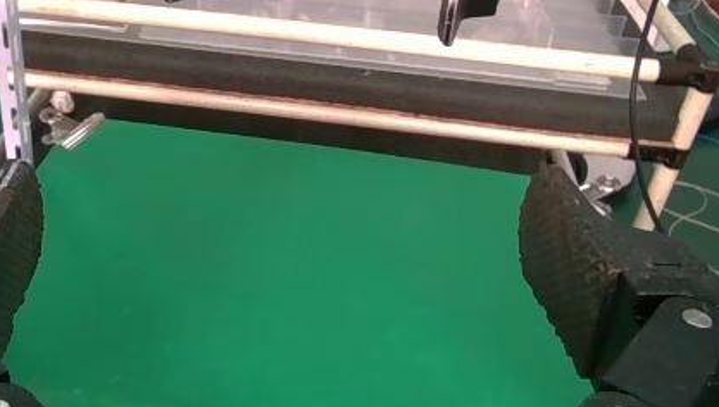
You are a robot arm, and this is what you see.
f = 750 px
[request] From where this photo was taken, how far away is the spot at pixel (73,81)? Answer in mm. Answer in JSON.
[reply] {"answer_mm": 1014}
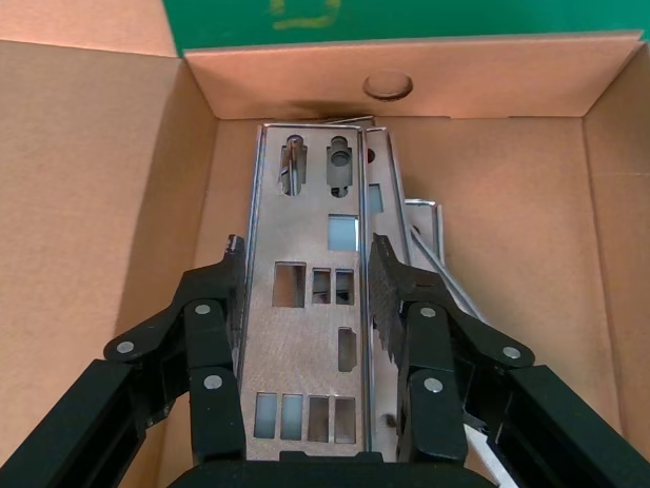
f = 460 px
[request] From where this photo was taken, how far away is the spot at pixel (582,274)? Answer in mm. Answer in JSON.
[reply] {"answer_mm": 196}
